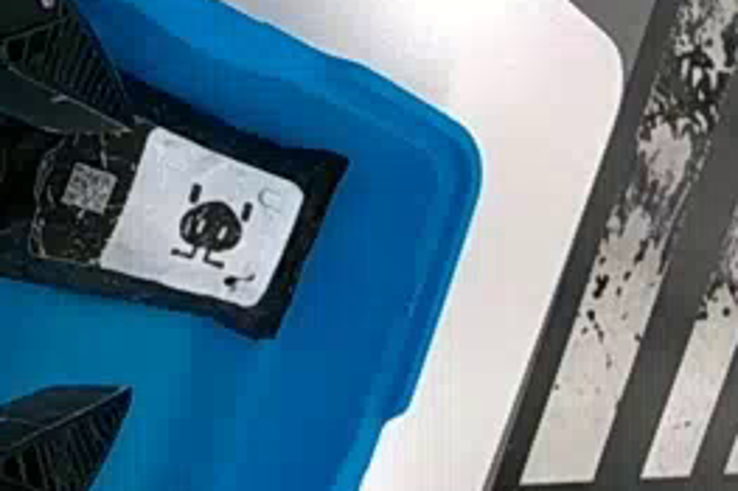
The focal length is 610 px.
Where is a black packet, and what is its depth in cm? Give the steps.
Position in the image: (164, 214)
Edge pixels: (124, 297), (157, 92)
Size in pixels = √((157 − 124)² + (297 − 92)²) = 208 px
Actual size ≈ 8.0 cm
Distance from the camera = focal length × actual size / size in pixels = 610 × 8.0 / 208 = 23.5 cm
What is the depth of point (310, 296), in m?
0.275
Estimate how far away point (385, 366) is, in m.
0.248
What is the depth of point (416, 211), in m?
0.252
